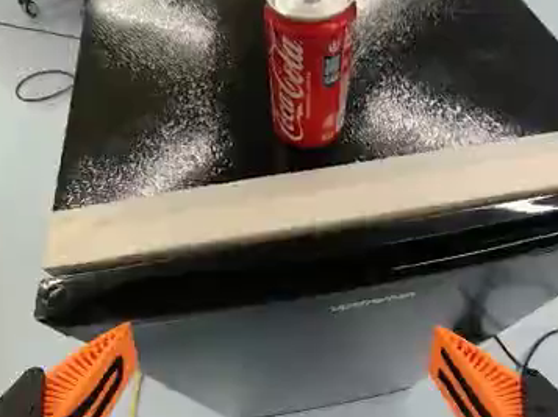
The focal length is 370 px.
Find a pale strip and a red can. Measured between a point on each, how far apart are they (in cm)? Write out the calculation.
Pale strip: pixel (330, 199), depth ≈ 28.0 cm
Red can: pixel (310, 58), depth ≈ 23.5 cm
Offset across the image ≈ 8.4 cm
Depth offset = 28.0 - 23.5 = 4.5 cm
Total distance = √(offset across the image² + depth offset²) = √(8.4² + 4.5²) = 9.5 cm
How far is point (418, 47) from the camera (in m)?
0.364
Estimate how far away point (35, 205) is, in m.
1.288
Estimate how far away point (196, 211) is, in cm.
28.0
